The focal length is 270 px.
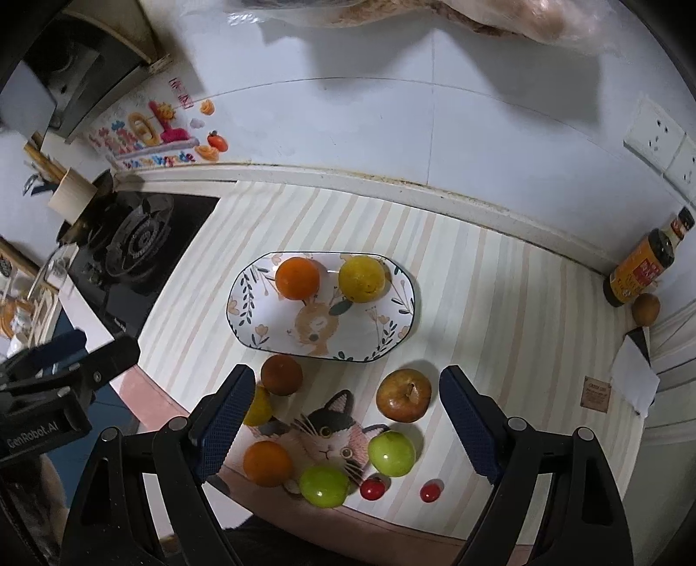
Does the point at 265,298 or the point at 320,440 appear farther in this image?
the point at 265,298

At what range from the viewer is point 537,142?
23.9 centimetres

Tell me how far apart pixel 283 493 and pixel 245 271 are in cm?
34.1

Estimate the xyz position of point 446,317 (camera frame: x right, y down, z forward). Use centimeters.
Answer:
(14.1, 3.0, 36.0)

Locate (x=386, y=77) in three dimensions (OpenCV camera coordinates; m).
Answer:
(0.051, -0.277, 0.255)

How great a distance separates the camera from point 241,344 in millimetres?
388

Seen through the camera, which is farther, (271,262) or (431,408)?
(271,262)

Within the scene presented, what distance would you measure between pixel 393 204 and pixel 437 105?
208mm

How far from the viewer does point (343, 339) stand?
359 millimetres

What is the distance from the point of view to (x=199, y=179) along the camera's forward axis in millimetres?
602

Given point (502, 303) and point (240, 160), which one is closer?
point (502, 303)

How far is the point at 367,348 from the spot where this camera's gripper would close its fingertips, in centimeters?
21.8

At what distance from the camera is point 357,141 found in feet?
1.238

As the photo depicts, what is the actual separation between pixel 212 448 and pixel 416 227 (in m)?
0.427

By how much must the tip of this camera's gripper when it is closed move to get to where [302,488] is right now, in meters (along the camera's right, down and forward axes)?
(-0.052, 0.189, 0.124)

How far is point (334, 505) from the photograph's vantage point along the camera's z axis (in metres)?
0.240

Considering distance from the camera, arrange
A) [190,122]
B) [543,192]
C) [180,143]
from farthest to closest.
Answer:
[180,143] > [190,122] > [543,192]

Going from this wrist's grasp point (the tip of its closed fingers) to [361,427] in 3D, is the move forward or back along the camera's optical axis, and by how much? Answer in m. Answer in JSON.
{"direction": "forward", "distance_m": 0.186}

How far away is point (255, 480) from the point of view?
0.857ft

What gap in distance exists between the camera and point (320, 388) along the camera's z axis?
0.345 m

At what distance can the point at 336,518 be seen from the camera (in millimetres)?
264

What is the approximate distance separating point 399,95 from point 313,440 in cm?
46.6

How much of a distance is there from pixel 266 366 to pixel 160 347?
10.25 inches

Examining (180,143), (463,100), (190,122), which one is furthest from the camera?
(180,143)

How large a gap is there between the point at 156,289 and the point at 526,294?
0.686 meters

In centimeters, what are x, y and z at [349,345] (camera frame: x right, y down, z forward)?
(0.4, 6.5, 35.3)

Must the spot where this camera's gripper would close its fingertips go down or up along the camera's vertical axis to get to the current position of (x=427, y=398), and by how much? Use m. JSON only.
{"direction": "down", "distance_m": 0.077}
